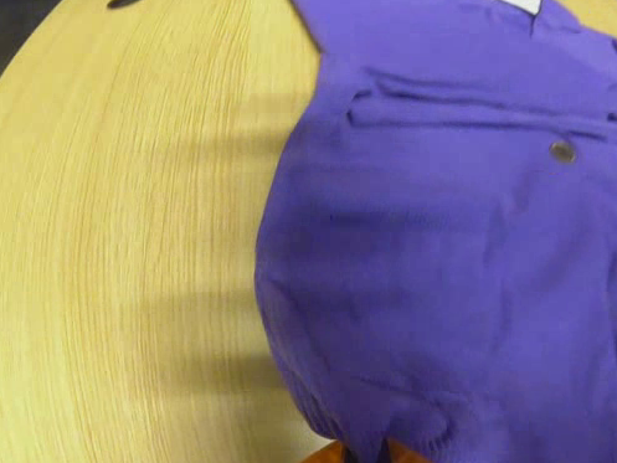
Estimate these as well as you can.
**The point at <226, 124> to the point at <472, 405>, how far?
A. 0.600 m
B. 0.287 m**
B

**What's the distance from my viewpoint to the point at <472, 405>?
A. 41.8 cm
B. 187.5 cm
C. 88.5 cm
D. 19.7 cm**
D

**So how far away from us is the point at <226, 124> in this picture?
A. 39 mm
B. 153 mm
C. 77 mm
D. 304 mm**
D

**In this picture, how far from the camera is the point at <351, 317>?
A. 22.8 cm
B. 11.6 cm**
A

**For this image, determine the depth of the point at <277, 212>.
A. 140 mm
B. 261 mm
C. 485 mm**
B

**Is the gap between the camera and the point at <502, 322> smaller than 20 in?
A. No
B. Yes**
B

